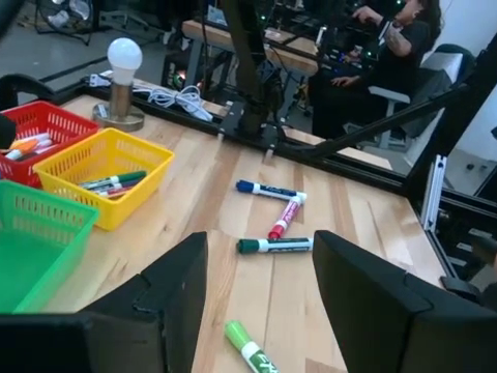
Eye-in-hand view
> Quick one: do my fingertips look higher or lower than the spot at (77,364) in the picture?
Higher.
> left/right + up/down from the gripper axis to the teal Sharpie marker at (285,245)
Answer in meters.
0.058 meters right, 0.166 meters down.
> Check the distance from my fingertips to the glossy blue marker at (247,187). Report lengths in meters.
0.443 meters.
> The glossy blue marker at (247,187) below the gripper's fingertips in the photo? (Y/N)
N.
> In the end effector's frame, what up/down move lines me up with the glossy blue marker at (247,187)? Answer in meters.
0.129 meters down.
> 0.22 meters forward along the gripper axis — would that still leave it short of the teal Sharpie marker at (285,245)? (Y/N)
Y.
